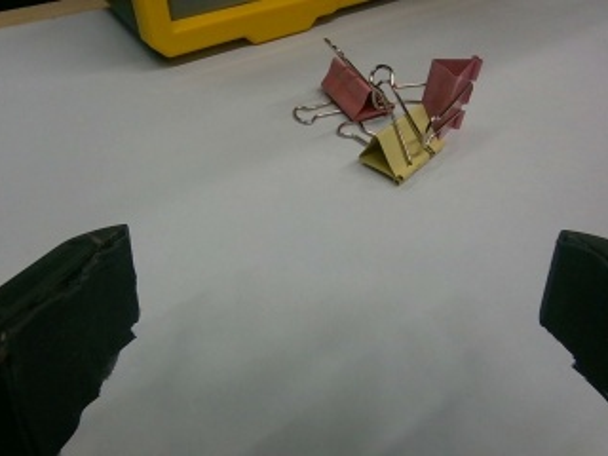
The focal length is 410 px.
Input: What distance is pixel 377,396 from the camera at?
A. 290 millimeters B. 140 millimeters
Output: B. 140 millimeters
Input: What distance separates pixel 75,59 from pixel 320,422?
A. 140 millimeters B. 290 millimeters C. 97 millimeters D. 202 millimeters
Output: B. 290 millimeters
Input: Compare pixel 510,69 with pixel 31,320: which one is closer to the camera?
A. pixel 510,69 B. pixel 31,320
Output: B. pixel 31,320
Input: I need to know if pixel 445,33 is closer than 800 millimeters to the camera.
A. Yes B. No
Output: A. Yes
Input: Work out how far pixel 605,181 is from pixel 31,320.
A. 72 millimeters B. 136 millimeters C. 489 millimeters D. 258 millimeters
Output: D. 258 millimeters
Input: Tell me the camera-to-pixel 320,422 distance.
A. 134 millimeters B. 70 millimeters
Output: A. 134 millimeters
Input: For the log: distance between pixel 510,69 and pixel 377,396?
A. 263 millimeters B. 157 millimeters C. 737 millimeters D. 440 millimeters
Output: A. 263 millimeters
